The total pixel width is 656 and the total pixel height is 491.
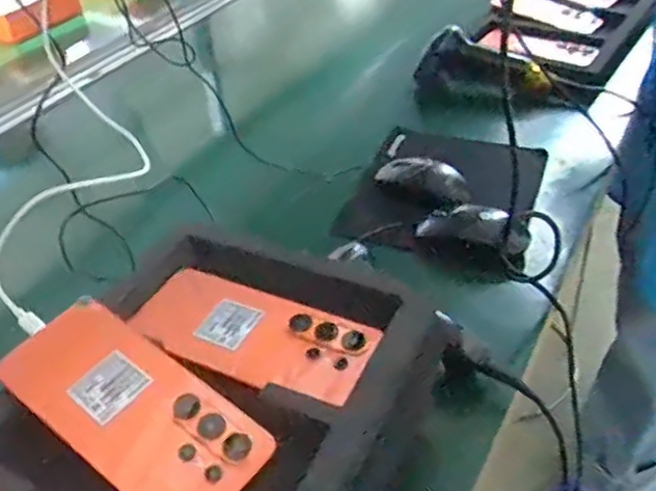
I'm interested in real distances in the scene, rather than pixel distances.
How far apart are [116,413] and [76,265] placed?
0.291 m

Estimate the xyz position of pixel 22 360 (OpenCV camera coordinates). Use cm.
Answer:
(-19.1, 7.2, 41.2)

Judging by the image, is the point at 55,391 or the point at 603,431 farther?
the point at 603,431

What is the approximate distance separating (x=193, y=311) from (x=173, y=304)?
0.91 inches

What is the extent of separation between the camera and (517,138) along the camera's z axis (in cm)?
94.4

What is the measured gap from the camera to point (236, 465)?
1.221 feet

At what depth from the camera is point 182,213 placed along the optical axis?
71.9 centimetres

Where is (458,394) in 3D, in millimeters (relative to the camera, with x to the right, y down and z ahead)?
(103, 119, 535)

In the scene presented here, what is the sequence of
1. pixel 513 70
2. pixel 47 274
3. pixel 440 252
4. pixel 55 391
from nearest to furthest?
pixel 55 391, pixel 47 274, pixel 440 252, pixel 513 70

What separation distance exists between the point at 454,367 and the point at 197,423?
23.4cm

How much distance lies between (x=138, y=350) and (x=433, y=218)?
369 millimetres

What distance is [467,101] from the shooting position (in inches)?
37.72

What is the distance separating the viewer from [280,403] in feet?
1.291

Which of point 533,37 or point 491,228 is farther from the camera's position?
point 533,37

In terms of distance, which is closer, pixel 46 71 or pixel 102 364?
pixel 102 364

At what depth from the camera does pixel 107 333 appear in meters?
0.430

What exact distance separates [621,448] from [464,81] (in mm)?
656

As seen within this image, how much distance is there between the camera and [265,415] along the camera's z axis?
0.393 metres

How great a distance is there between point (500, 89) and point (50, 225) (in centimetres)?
60.2

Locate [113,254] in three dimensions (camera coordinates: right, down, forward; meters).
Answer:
(-0.210, 0.009, 0.653)

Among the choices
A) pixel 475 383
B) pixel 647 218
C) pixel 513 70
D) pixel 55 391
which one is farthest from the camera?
pixel 647 218

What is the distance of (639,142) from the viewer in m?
0.982

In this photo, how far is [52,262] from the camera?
638mm
